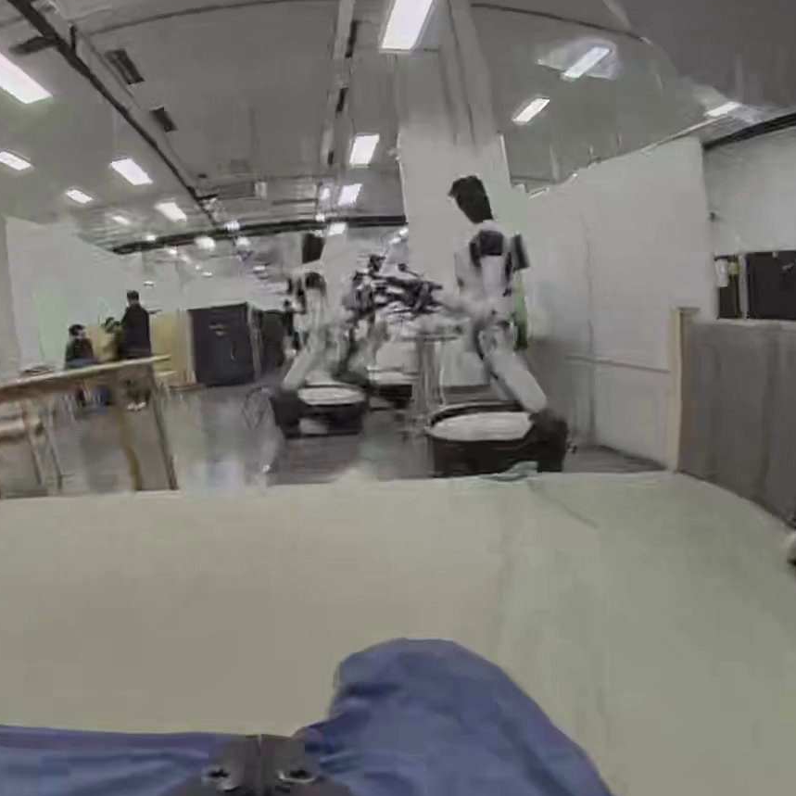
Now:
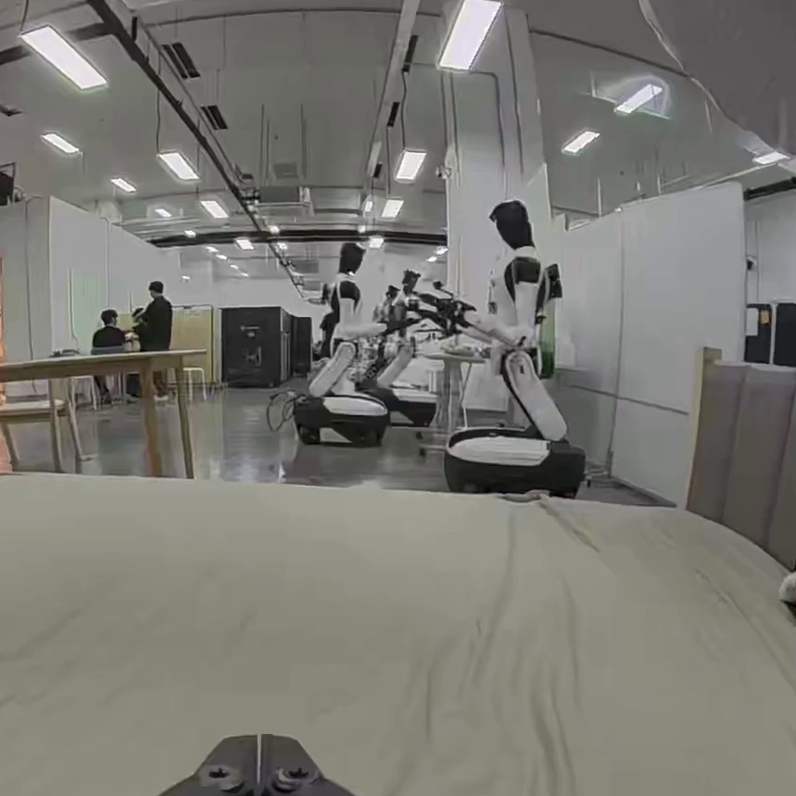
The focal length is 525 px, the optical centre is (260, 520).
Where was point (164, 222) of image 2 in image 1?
[123, 229]
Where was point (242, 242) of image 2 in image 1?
[202, 241]
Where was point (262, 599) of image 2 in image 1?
[255, 608]
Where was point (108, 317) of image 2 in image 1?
[76, 330]
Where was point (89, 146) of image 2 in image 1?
[40, 161]
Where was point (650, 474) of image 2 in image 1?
[636, 437]
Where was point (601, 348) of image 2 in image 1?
[573, 314]
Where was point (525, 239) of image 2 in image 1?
[485, 213]
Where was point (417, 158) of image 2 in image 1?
[369, 142]
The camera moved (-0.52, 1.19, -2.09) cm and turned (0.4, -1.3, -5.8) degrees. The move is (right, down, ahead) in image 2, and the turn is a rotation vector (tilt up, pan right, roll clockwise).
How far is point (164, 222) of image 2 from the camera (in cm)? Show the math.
In image 1: (123, 229)
Lens distortion: too large to triangulate
Depth ≈ 784.9 cm
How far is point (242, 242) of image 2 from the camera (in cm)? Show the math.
In image 1: (202, 241)
Lens distortion: too large to triangulate
Depth ≈ 761.5 cm
